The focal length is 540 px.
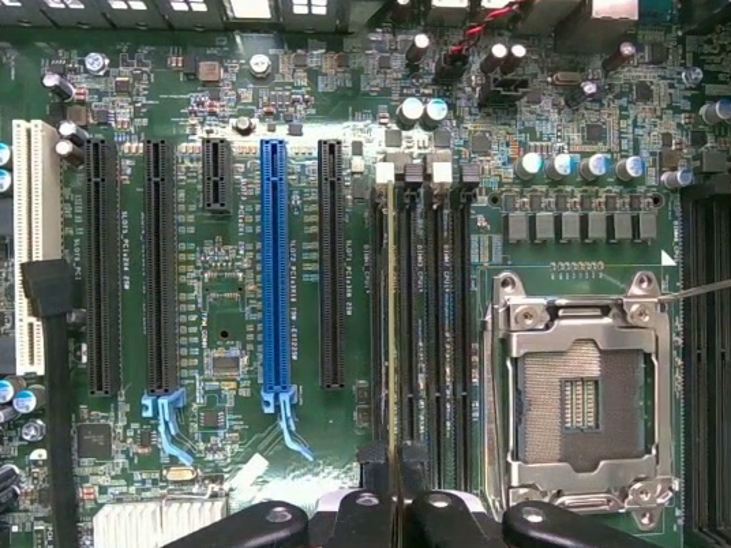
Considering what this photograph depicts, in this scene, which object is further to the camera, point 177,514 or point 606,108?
point 606,108

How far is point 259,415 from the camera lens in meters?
0.199

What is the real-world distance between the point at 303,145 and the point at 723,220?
0.553 feet

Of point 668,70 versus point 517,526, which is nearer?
point 517,526

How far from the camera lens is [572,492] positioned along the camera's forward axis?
20.5 centimetres

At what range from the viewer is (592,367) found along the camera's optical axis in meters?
0.207

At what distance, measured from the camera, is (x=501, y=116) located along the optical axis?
208 millimetres

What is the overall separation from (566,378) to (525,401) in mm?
18

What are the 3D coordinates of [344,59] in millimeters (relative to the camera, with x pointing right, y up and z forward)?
(-8, 81, 203)

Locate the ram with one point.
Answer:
(392, 340)

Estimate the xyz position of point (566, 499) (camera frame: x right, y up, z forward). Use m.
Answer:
(0.077, -0.087, 0.204)

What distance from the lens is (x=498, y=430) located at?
203 millimetres

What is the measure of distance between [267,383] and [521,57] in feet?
0.493

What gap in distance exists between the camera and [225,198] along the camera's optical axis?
0.622ft

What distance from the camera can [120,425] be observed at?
0.194 metres

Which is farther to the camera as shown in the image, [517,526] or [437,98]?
[437,98]

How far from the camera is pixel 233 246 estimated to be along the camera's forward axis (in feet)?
0.652

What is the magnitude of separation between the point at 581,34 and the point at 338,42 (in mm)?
89
